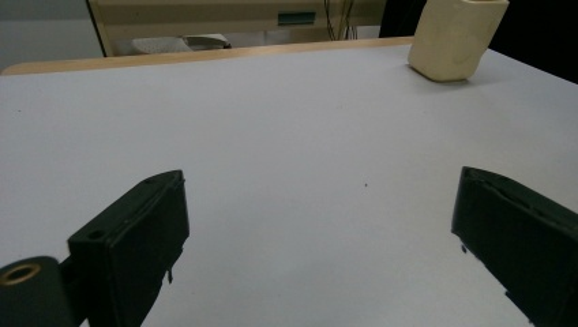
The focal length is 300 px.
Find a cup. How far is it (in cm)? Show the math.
Location: (455, 38)
Edge pixels: (422, 16), (487, 48)
Size in pixels = √((487 - 422)² + (48 - 16)²) = 72 px
Actual size ≈ 10.0 cm
Depth = focal length · actual size / size in pixels = 300 · 10.0 / 72 = 41.7 cm
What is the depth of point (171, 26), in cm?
130.7
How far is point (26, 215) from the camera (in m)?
0.204
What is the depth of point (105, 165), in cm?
24.8
